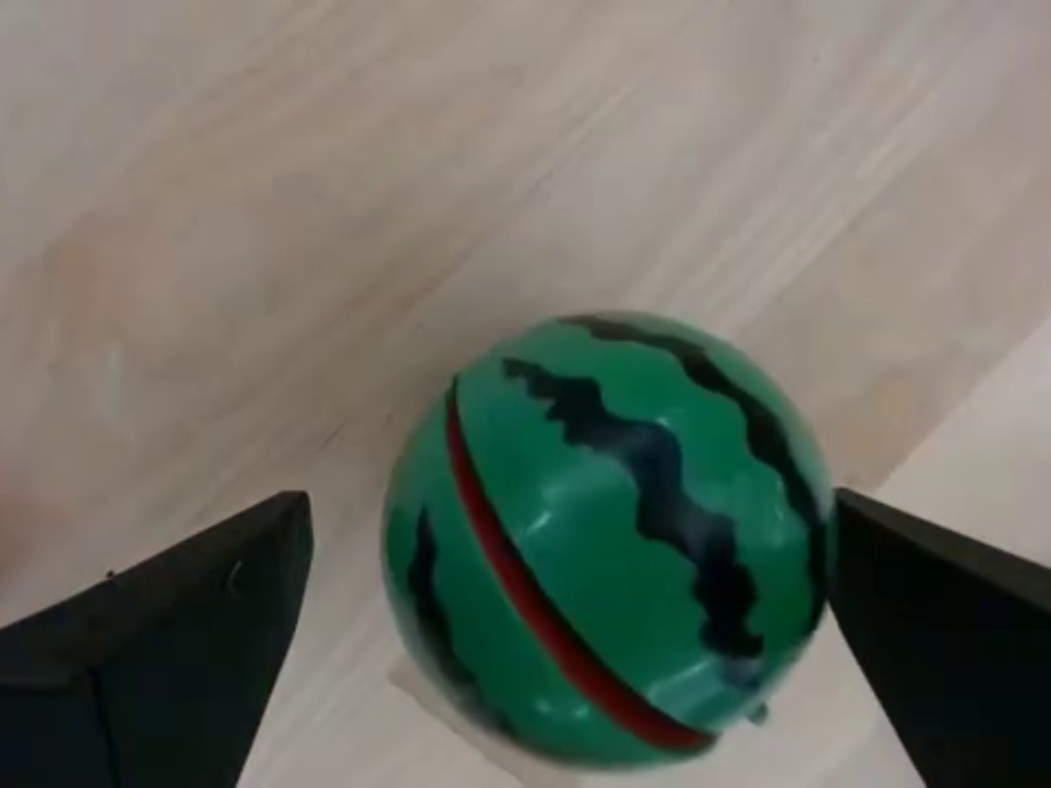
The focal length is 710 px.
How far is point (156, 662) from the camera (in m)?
0.067
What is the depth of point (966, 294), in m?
0.142
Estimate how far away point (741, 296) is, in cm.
13.2
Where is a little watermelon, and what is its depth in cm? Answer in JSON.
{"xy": [609, 537], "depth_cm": 8.0}
